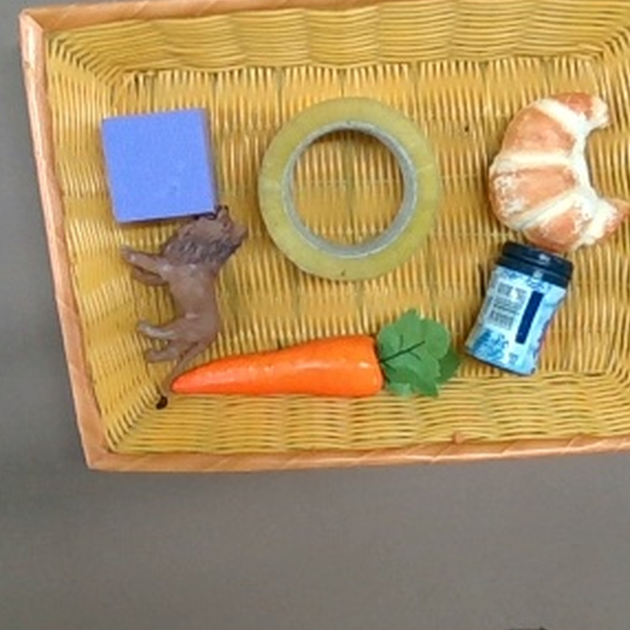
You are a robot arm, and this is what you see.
> Which of the two, the yellow basket at pixel x=450, y=51 or the tape at pixel x=371, y=256, is physically smaller?
the tape
> To land on the tape at pixel x=371, y=256, should the yellow basket at pixel x=450, y=51 move up or down on screen?
down
